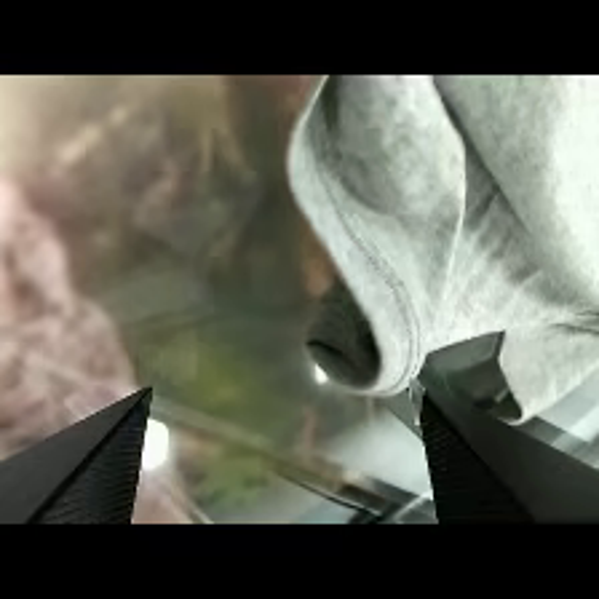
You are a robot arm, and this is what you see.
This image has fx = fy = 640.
Which of these two is further from the camera: the spot at (169, 169), the spot at (311, 442)?
The spot at (311, 442)
What's the depth to the spot at (413, 201)?
17.8 centimetres
The spot at (110, 306) — depth?
15.2 centimetres
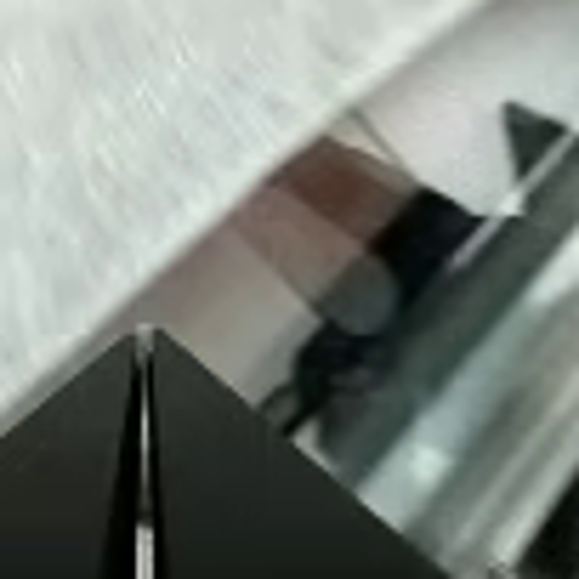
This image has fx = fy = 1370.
Which of these two is further from the camera: the spot at (405, 258), the spot at (235, 428)?
The spot at (405, 258)
What's the depth to the spot at (485, 8)?
44.7 centimetres
The spot at (422, 542) — depth?
53.7 centimetres
